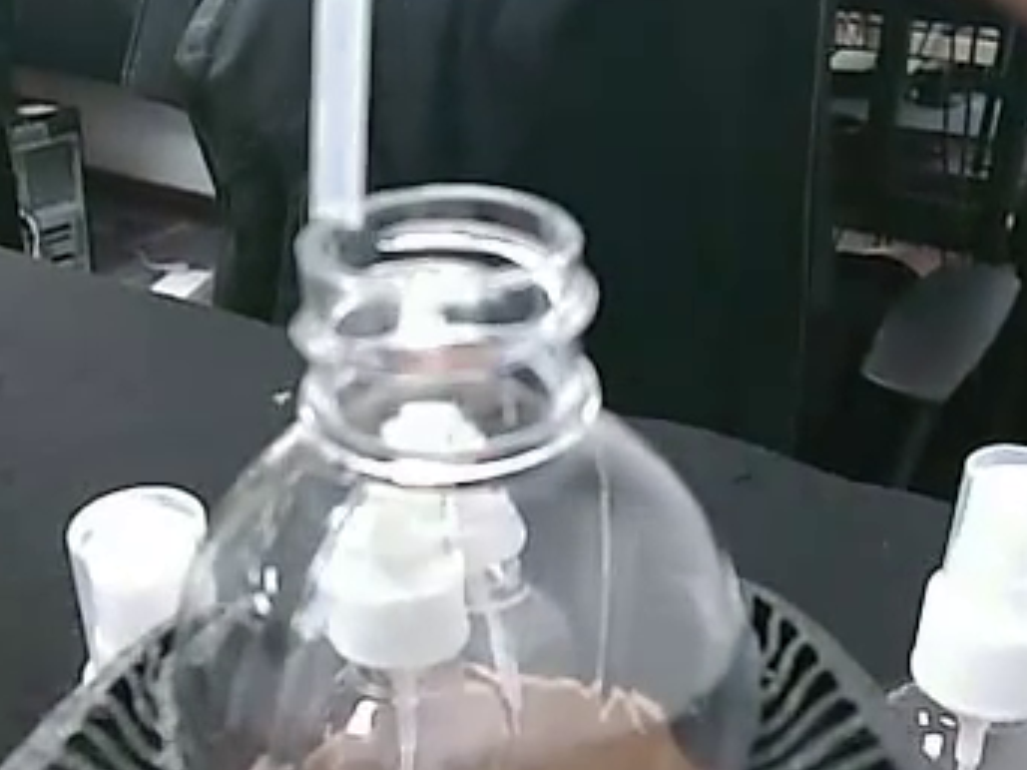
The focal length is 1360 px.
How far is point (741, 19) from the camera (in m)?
0.698
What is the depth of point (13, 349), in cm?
63.4
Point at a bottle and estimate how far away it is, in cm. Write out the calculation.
Pixel: (471, 663)
Endpoints: (181, 645), (756, 645)
Span in pixels = 756 - 181 = 575 px
Physical span ≈ 4.4 cm
Depth = focal length * physical span / span in pixels = 1360 * 4.4 / 575 = 10.4 cm
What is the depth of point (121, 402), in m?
0.594
